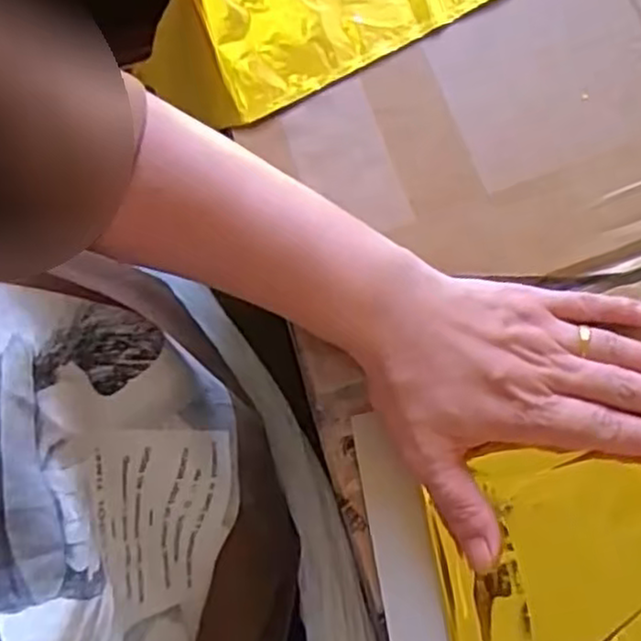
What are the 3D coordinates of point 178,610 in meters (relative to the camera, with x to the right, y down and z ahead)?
(-0.068, 0.145, 0.394)

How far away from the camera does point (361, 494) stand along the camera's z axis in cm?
34.7

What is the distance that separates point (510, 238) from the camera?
35.8 cm

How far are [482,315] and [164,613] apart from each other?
0.22m

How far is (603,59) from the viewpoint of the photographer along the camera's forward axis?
373 millimetres

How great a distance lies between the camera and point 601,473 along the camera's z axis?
1.049ft

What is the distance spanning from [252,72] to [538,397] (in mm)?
247

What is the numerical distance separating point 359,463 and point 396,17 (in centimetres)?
25.8

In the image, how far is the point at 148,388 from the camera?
369 millimetres

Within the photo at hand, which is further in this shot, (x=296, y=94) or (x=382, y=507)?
(x=296, y=94)

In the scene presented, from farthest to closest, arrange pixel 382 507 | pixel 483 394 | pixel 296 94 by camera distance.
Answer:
pixel 296 94 > pixel 382 507 > pixel 483 394

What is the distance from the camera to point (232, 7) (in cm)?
42.6

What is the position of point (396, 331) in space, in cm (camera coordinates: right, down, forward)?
(3.4, 0.4, 30.8)

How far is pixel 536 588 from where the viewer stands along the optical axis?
1.054ft

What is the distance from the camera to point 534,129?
1.209ft

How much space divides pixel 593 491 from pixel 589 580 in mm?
38

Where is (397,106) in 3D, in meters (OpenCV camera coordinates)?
(0.043, -0.120, 0.381)

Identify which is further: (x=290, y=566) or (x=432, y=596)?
(x=290, y=566)

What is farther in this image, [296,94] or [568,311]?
[296,94]

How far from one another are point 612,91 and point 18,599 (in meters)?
0.36

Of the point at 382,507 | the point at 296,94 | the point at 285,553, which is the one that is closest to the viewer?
the point at 382,507

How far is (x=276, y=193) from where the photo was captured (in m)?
0.31

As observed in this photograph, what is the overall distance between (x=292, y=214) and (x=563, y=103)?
7.02 inches
